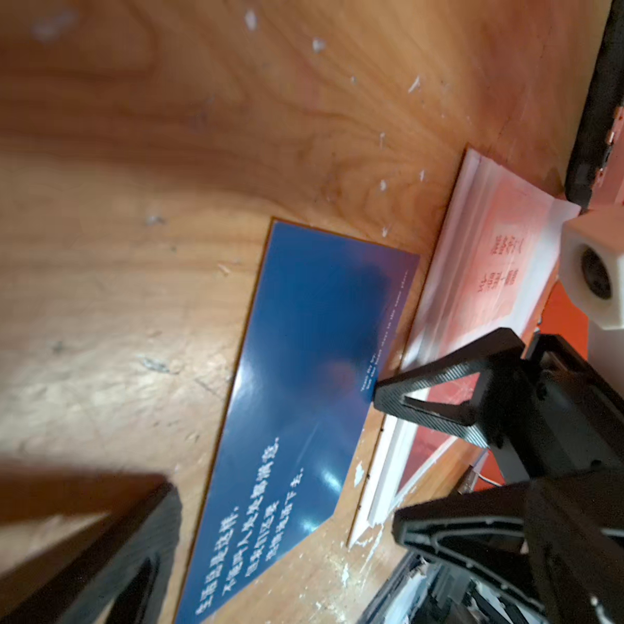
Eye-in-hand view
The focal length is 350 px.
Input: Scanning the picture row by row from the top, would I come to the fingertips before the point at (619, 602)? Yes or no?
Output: Yes.
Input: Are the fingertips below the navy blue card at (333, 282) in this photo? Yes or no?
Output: Yes.
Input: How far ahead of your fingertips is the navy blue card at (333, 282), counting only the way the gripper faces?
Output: 0.046m forward.
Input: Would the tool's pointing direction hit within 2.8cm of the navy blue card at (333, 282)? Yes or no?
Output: no
